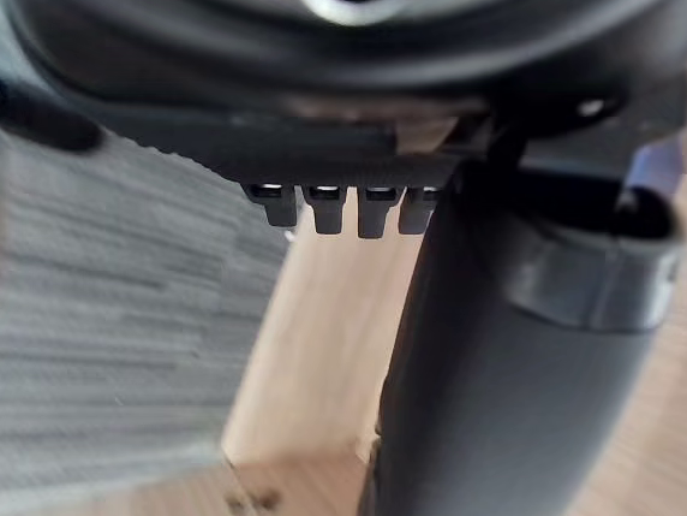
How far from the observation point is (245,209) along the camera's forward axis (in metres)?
0.682

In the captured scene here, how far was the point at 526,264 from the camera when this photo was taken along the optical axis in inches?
1.54

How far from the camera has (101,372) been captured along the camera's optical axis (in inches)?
24.30

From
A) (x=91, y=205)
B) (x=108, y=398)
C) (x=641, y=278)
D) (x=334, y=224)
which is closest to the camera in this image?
(x=641, y=278)

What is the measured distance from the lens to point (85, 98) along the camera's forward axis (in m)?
0.050

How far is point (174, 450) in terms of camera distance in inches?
29.28

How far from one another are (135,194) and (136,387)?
0.356 metres

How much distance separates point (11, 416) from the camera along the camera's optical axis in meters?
0.555

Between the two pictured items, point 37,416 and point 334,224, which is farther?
point 37,416

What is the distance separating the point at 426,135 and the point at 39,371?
0.733 m

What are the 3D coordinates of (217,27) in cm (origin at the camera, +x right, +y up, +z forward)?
(-1.3, 2.5, 3.9)

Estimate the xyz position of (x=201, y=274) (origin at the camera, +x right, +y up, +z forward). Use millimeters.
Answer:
(-265, -32, 669)

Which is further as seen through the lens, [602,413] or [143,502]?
[143,502]

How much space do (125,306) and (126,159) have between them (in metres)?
0.240

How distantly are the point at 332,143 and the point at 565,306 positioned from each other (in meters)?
0.039

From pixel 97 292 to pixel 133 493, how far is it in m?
0.342

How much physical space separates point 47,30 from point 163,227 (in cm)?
62.5

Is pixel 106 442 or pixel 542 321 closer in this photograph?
pixel 542 321

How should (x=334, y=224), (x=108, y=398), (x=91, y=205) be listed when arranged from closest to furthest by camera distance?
(x=334, y=224) < (x=91, y=205) < (x=108, y=398)

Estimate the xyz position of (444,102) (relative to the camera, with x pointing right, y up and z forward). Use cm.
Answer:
(1.3, 1.9, 4.5)

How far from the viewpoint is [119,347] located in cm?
62.2

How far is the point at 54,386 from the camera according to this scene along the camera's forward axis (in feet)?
1.907

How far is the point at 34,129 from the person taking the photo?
0.474 m
